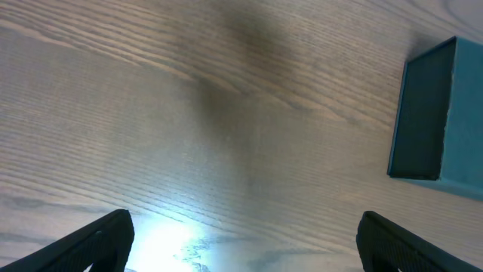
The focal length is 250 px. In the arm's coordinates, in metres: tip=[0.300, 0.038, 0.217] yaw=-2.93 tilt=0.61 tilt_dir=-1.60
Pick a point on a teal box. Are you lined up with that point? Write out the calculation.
Teal box: pixel (436, 150)
Spot straight below the gripper: (213, 185)
Gap right in the picture ≈ 0.260 m
Gap up in the picture ≈ 0.044 m
Picture right, in the arm's axes = (cos(yaw), sin(yaw)) = (cos(-2.93), sin(-2.93)) = (-0.978, -0.210)
Picture up, in the arm's axes = (-sin(yaw), cos(yaw)) = (0.210, -0.978)
Move = gap right × picture right + gap up × picture up = 0.260 × (-0.978, -0.210) + 0.044 × (0.210, -0.978) = (-0.245, -0.098) m
Target = tip + move = (0.300, 0.038) + (-0.245, -0.098) = (0.055, -0.060) m
Distance to move = √((-0.245)² + (-0.098)²) = 0.264 m
Lined up (within 0.02 m)? 0.264 ≥ 0.02, so no
